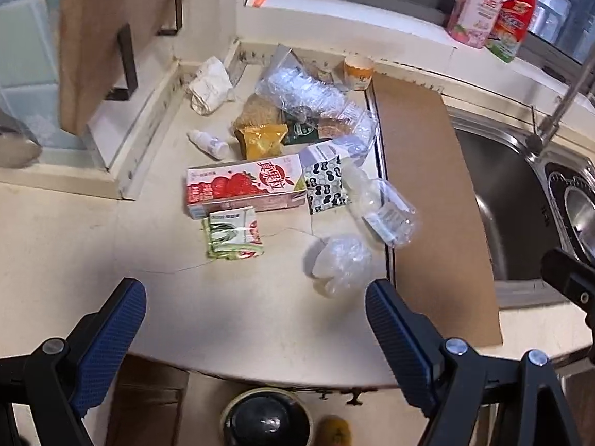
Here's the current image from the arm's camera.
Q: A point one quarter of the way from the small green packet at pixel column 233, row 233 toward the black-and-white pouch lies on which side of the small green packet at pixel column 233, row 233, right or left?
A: right
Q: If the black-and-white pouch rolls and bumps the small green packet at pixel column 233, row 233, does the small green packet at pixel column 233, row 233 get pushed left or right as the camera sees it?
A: left
